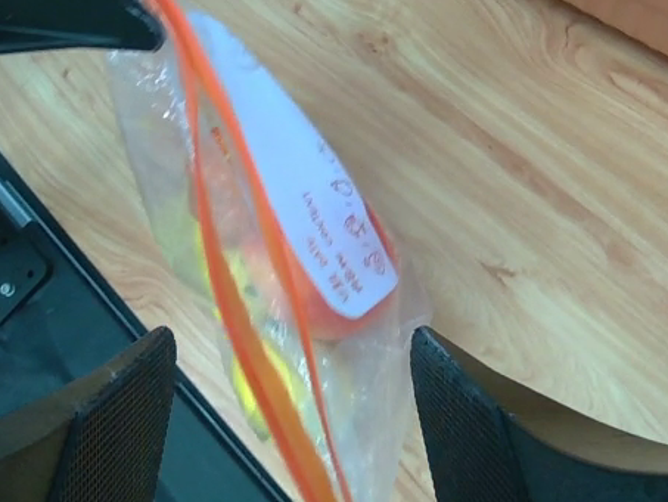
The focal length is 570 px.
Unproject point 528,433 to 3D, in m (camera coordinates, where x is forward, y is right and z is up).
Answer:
(0.082, 0.028, -0.026)

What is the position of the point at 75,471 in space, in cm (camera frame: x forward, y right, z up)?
(8.1, -3.8, -3.3)

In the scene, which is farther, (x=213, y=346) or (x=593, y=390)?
(x=213, y=346)

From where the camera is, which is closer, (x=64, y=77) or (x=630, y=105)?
(x=630, y=105)

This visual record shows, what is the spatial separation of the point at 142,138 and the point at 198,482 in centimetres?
25.8

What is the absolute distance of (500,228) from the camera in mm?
389

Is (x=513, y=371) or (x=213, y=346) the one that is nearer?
(x=513, y=371)

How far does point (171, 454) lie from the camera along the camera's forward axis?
1.259ft

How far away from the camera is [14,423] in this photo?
8.3cm

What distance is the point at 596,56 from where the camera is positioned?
40.6 centimetres

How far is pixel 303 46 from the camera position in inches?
17.62

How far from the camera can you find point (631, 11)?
14.21 inches

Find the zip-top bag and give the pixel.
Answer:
(341, 262)

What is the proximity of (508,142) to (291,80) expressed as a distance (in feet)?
0.549

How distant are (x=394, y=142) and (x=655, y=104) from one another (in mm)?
172

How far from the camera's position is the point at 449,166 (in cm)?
40.5

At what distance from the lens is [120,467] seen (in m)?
0.102

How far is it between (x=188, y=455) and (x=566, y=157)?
1.071ft
